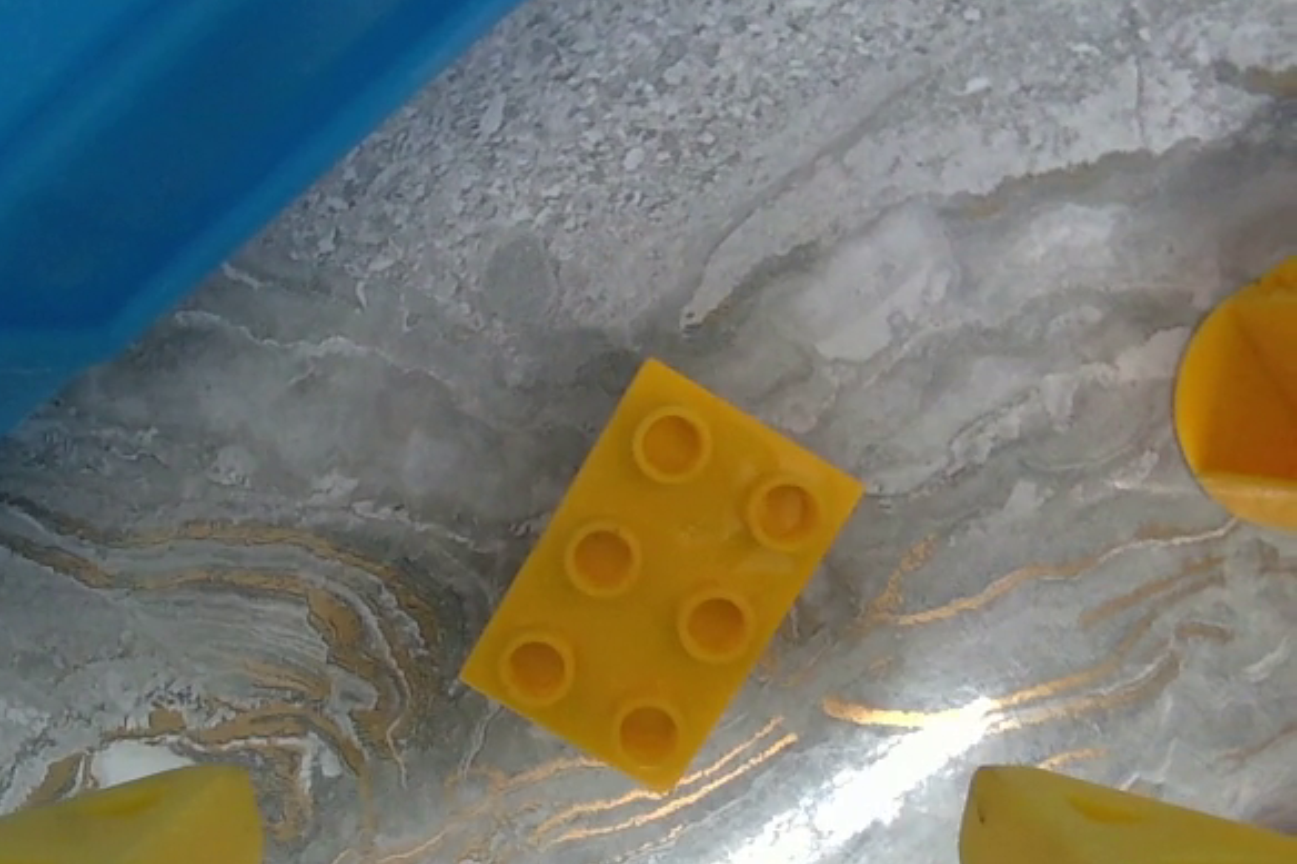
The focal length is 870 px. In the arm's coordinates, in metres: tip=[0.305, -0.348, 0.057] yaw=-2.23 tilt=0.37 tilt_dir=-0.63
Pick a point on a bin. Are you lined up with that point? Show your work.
Bin: pixel (143, 132)
Spot straight below the gripper: (611, 752)
Offset right in the image ≈ -0.041 m
Offset up in the image ≈ 0.068 m
Image right, in the arm's axes = (cos(yaw), sin(yaw)) = (cos(-2.23), sin(-2.23)) = (-0.612, -0.790)
Image up, in the arm's axes = (-sin(yaw), cos(yaw)) = (0.790, -0.612)
Move = offset right * image right + offset up * image up = -0.041 * (-0.612, -0.790) + 0.068 * (0.790, -0.612) = (0.079, -0.009) m
Target = tip + move = (0.305, -0.348) + (0.079, -0.009) = (0.384, -0.357) m
Length of the move = sqrt(0.079^2 + (-0.009)^2) = 0.080 m
Lined up (within 0.02 m)? 0.080 >= 0.02, so no
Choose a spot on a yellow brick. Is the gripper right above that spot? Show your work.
Yellow brick: pixel (660, 571)
Spot straight below the gripper: (611, 752)
Offset right in the image ≈ 0.006 m
Offset up in the image ≈ 0.023 m
Image right, in the arm's axes = (cos(yaw), sin(yaw)) = (cos(-2.23), sin(-2.23)) = (-0.612, -0.790)
Image up, in the arm's axes = (-sin(yaw), cos(yaw)) = (0.790, -0.612)
Move = offset right * image right + offset up * image up = 0.006 * (-0.612, -0.790) + 0.023 * (0.790, -0.612) = (0.014, -0.019) m
Target = tip + move = (0.305, -0.348) + (0.014, -0.019) = (0.319, -0.367) m
Length of the move = sqrt(0.014^2 + (-0.019)^2) = 0.024 m
Lined up (within 0.02 m)? 0.024 >= 0.02, so no
